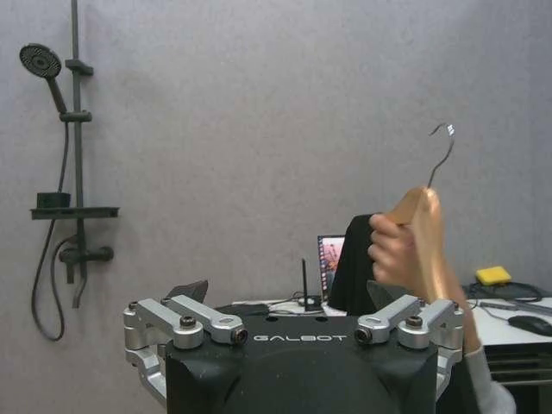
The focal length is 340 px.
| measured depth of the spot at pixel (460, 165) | 1.39 meters |
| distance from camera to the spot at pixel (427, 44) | 1.38 meters |
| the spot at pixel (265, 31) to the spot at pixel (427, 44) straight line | 0.67 meters |
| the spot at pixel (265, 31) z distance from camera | 1.35 meters |
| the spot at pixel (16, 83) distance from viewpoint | 1.32 meters |
